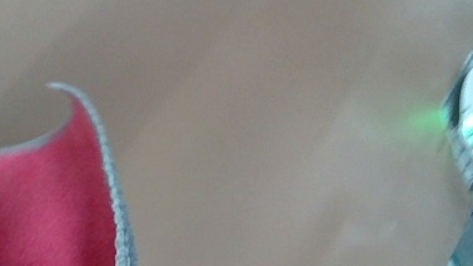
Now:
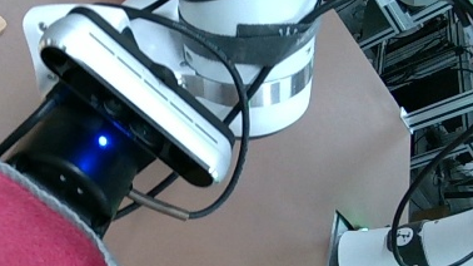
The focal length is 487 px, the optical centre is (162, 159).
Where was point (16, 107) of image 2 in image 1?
out of view
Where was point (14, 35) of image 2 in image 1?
out of view
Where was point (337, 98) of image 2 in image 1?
out of view
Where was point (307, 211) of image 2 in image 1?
[451, 35]
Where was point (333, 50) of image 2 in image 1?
out of view
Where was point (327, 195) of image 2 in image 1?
out of view
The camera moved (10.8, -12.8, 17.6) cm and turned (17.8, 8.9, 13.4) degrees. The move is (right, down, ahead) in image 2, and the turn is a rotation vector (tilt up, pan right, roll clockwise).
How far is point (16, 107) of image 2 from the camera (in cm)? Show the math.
Match in image 1: out of view, so can't triangulate
Estimated depth: about 50.6 cm
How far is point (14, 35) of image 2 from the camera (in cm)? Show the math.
Match in image 1: out of view, so can't triangulate
Estimated depth: about 53.4 cm
